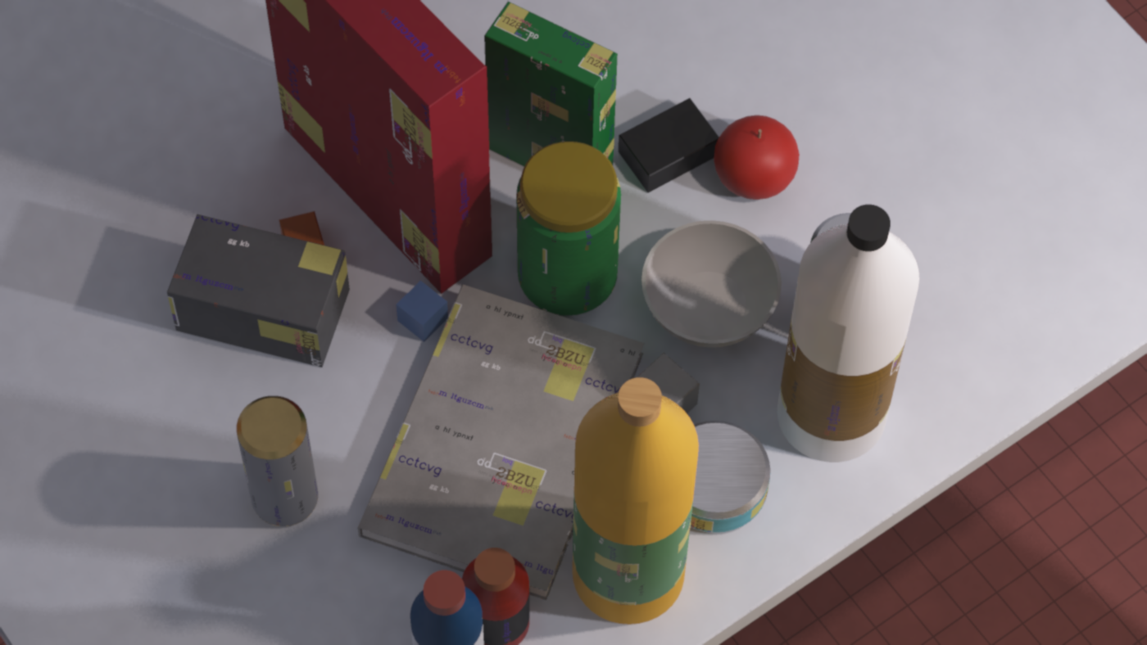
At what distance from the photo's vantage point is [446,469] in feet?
7.622

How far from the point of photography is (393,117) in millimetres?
2238

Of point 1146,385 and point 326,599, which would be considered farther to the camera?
point 1146,385

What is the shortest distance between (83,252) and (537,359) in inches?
15.36

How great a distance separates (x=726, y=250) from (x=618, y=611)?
13.10 inches

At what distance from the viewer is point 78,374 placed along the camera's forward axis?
7.809 feet

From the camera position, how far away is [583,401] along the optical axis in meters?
2.352

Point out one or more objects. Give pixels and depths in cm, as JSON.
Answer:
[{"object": "can", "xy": [278, 460], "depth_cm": 220.7}, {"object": "bottle", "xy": [846, 337], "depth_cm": 215.9}]

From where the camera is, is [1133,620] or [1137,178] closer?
[1137,178]

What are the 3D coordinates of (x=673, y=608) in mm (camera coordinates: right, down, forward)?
(78, 222, 2291)

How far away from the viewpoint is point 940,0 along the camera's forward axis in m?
2.555

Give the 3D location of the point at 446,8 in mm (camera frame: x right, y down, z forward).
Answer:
(-110, -271, 2546)

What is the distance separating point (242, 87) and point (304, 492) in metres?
0.409

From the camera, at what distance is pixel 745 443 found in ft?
7.606

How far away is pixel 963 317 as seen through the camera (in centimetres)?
241.1

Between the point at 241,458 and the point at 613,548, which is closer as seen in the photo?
the point at 613,548

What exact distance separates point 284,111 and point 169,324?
0.206 m

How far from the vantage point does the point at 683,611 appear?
90.15 inches
